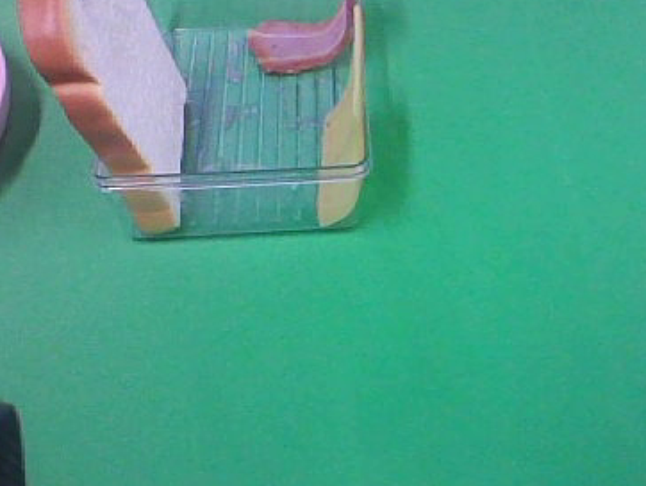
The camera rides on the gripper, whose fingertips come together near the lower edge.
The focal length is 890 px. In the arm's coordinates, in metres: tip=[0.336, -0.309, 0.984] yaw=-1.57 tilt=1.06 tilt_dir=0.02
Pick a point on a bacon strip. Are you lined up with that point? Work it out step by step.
Bacon strip: at (288, 45)
Spot straight below the gripper: below the picture
Offset right in the picture ≈ -0.046 m
Offset up in the picture ≈ 0.384 m
Picture right, in the arm's axes = (cos(yaw), sin(yaw)) = (cos(-1.57), sin(-1.57)) = (0.001, -1.000)
Picture up, in the arm's axes = (-sin(yaw), cos(yaw)) = (1.000, 0.001)
Move = offset right · picture right + offset up · picture up = -0.046 · (0.001, -1.000) + 0.384 · (1.000, 0.001) = (0.384, 0.046) m
New position = tip + move = (0.336, -0.309) + (0.384, 0.046) = (0.720, -0.263) m
Length of the move = √(0.384² + 0.046²) = 0.387 m
Lined up (within 0.02 m)? 0.387 ≥ 0.02, so no
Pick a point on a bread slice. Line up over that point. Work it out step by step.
Bread slice: at (90, 31)
Spot straight below the gripper: below the picture
Offset right in the picture ≈ -0.120 m
Offset up in the picture ≈ 0.267 m
Picture right, in the arm's axes = (cos(yaw), sin(yaw)) = (cos(-1.57), sin(-1.57)) = (0.001, -1.000)
Picture up, in the arm's axes = (-sin(yaw), cos(yaw)) = (1.000, 0.001)
Move = offset right · picture right + offset up · picture up = -0.120 · (0.001, -1.000) + 0.267 · (1.000, 0.001) = (0.267, 0.120) m
New position = tip + move = (0.336, -0.309) + (0.267, 0.120) = (0.603, -0.189) m
Length of the move = √(0.267² + 0.120²) = 0.293 m
Lined up before moving (within 0.02 m)? 0.293 ≥ 0.02, so no
